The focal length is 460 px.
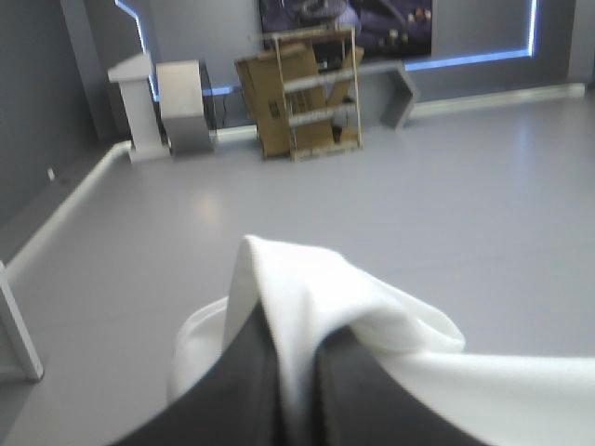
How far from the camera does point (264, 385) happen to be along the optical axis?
0.246 ft

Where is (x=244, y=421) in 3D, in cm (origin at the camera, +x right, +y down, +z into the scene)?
(-0.7, 3.0, 6.3)

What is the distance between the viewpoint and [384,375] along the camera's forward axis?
0.078 m

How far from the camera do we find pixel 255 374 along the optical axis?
0.077 metres

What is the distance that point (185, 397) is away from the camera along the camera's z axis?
0.070 metres

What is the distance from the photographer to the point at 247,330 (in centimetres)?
9.3

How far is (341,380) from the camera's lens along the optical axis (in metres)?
0.076

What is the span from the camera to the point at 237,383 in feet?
0.245

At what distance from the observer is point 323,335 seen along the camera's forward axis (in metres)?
0.091

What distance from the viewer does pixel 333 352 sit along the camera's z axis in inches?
3.34

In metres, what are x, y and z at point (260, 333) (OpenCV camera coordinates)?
(-0.007, 0.027, 0.092)
